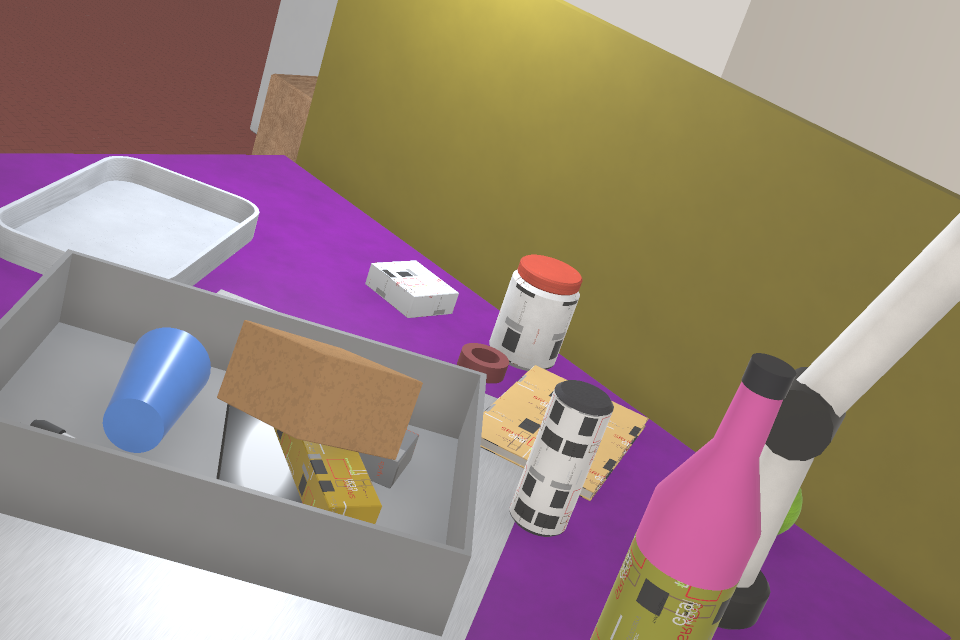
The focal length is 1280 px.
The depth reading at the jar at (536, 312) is 1.4 m.
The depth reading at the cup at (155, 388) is 1.0 m.
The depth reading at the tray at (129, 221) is 1.4 m.
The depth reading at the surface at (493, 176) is 1.6 m.
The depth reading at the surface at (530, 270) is 1.4 m.
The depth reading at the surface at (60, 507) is 0.9 m.
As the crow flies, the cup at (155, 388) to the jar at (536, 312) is 0.5 m.
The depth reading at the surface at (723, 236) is 1.4 m.
